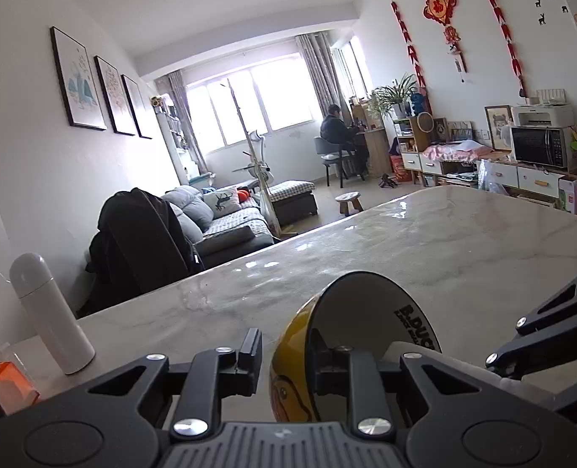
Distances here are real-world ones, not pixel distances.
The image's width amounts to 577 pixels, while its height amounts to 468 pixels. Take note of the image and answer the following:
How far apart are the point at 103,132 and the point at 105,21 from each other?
5.007 ft

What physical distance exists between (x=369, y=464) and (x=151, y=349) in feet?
1.291

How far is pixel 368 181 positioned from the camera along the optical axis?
14.416 ft

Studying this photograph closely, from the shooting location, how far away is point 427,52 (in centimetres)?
267.2

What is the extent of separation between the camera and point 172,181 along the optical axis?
3.659 metres

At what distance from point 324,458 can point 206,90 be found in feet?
17.449

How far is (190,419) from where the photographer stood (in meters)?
0.059

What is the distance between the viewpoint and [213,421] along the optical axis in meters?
0.060

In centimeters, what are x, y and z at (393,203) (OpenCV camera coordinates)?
(21.5, -6.4, 61.9)

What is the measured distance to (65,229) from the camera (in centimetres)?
110.5

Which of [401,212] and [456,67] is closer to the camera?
[401,212]

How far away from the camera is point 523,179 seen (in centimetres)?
181.9

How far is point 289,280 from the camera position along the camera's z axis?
0.444m

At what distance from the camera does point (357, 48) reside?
400.8 cm

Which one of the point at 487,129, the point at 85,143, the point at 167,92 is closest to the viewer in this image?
the point at 85,143

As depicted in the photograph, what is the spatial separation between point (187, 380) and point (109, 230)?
3.701 feet

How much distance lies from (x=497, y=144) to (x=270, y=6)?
10.304ft

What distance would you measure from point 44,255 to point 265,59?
471.7 centimetres

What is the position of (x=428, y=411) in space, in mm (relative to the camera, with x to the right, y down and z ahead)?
(33, 41, 59)

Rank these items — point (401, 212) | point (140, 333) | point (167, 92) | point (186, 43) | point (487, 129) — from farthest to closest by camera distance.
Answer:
1. point (167, 92)
2. point (186, 43)
3. point (487, 129)
4. point (401, 212)
5. point (140, 333)

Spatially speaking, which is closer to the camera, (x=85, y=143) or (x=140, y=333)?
(x=140, y=333)

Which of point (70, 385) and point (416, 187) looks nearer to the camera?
point (70, 385)

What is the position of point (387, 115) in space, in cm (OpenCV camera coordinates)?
(130.0, -158.3, 380.5)
